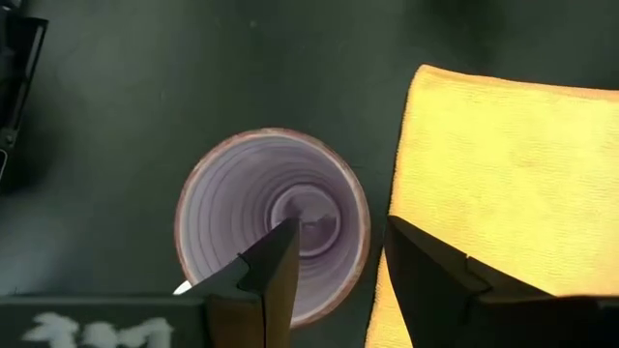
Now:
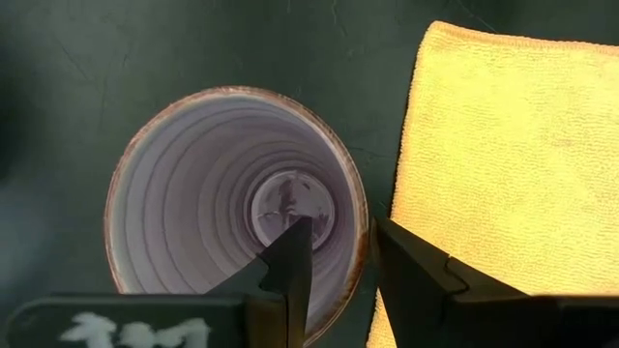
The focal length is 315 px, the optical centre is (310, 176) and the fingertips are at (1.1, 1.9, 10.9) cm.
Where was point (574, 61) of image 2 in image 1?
[534, 98]
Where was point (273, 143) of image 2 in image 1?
[291, 165]
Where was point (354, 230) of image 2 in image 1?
[359, 235]
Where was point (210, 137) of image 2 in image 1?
[247, 166]
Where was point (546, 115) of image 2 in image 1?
[513, 142]
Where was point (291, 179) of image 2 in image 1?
[305, 193]
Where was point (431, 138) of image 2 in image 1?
[420, 159]
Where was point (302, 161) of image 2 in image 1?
[314, 178]
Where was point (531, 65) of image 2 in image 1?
[501, 101]
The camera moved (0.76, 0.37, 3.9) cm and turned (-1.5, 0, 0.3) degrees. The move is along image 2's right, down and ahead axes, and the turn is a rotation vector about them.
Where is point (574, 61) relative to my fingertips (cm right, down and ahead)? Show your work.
Match in image 1: (534, 98)
Lens distortion: small
Without the rotation = (534, 98) rotated by (1.5, 0, -0.3) degrees = (535, 88)
Shift in x = 535 − 574 = -39 px
Pixels from centre = 535 − 310 = 225 px
Depth = (focal length × move right − pixels from centre × move ahead) / shift = (315 × 0.76 − 225 × 3.9) / (-39) = (239.4 − 877.5) / (-39) = -638.1 / (-39) = 16.4 cm
Right of the camera ≈ 13.9 cm
Down from the camera ≈ -6.1 cm
From the fingertips = (right, down, depth) − fingertips = (13.9, -6.1, 16.4) − (1.1, 1.9, 10.9) = (12.8, -8.0, 5.5) cm
Would the fingertips close on that exact spot? no
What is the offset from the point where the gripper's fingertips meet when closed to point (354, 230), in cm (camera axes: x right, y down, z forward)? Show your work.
Match in image 1: (359, 235)
Lens distortion: small
Without the rotation = (359, 235) rotated by (1.5, 0, -0.3) degrees = (359, 226)
Shift in x = 359 − 354 = 5 px, too small to triangulate
Estimated depth ≈ 9.3 cm
Right of the camera = (x − centre x) × depth / focal length = (354 − 310) × 9.3 / 315 = 1.3 cm
Down from the camera = (y − centre y) × depth / focal length = (230 − 176) × 9.3 / 315 = 1.6 cm
From the fingertips = (right, down, depth) − fingertips = (1.3, 1.6, 9.3) − (1.1, 1.9, 10.9) = (0.2, -0.3, -1.6) cm
Would the fingertips close on that exact spot? yes
